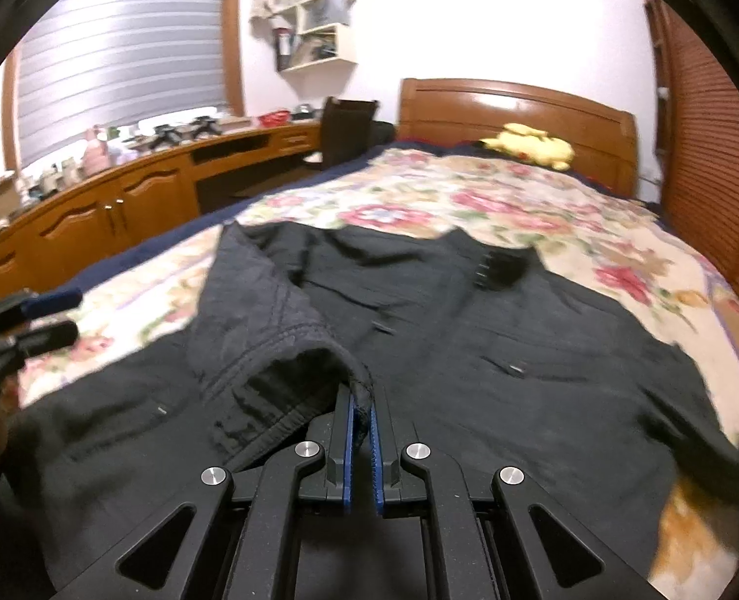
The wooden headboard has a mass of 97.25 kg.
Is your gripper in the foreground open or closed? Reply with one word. Closed
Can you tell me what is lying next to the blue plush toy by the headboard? The plush toy by the headboard is yellow, not blue, and it lies on the floral bed cover.
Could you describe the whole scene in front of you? I'm in a bedroom, with a dark garment spread over a floral bed cover and my gripper pinching part of it. A wooden headboard stands at the far end of the bed. On the left, a long wooden desk with cabinets runs below a window with its blind mostly lowered.
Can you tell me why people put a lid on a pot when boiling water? A lid keeps heat in, so the water boils sooner.
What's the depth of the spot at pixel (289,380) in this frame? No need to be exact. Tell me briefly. Roughly 118 millimetres from the viewpoint.
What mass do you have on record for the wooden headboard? 97.25 kg
